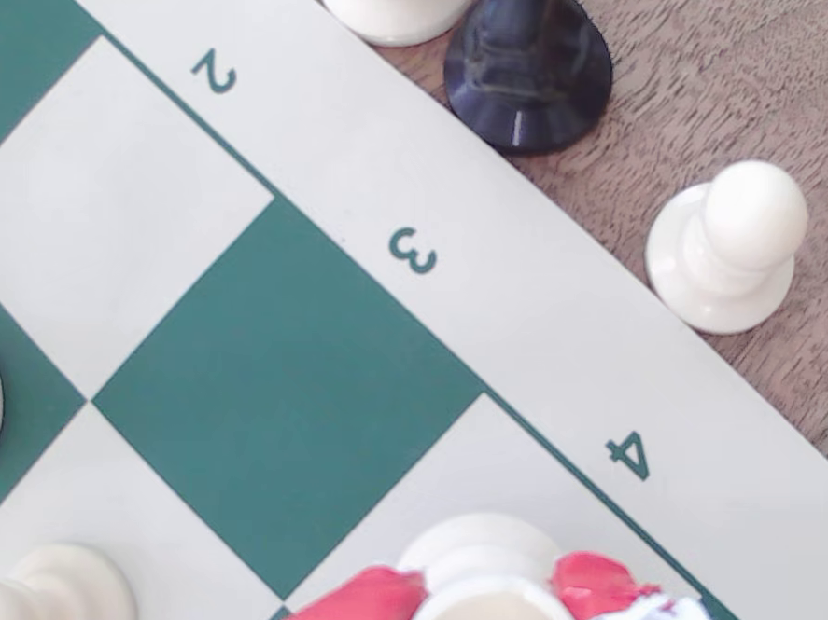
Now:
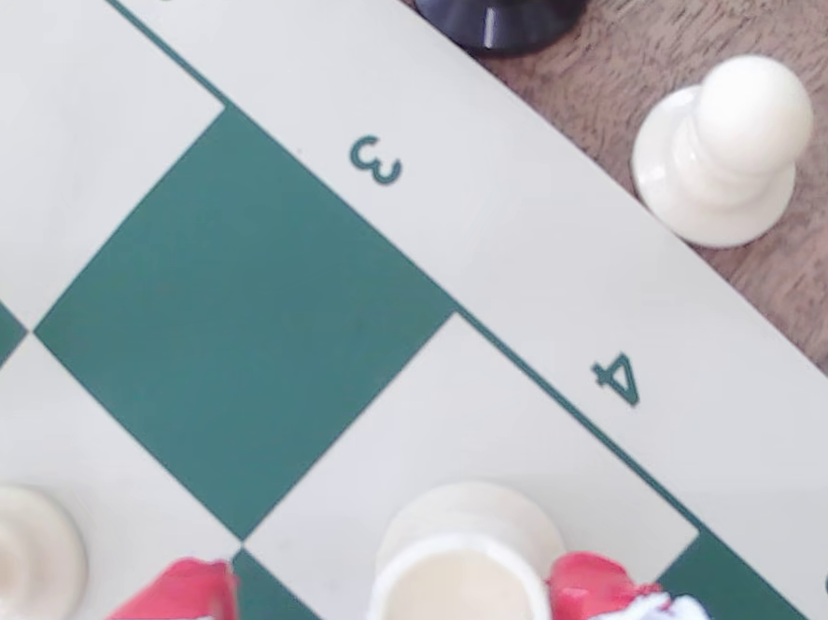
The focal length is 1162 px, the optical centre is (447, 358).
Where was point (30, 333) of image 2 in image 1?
[88, 402]
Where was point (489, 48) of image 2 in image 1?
[517, 146]
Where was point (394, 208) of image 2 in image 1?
[429, 295]
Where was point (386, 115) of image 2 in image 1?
[423, 208]
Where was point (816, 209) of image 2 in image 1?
[813, 297]
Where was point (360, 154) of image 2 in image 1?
[399, 244]
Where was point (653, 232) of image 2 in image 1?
[664, 320]
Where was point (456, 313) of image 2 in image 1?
[484, 394]
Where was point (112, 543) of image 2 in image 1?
[161, 599]
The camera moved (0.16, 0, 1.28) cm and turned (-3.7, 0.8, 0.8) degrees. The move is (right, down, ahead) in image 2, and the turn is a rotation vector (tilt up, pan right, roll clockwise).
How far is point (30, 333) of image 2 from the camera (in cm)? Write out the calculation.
In image 1: (88, 402)
Lens distortion: too large to triangulate
Depth ≈ 13.5 cm
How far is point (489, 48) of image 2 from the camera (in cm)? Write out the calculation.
In image 1: (517, 146)
Lens distortion: too large to triangulate
Depth ≈ 12.9 cm
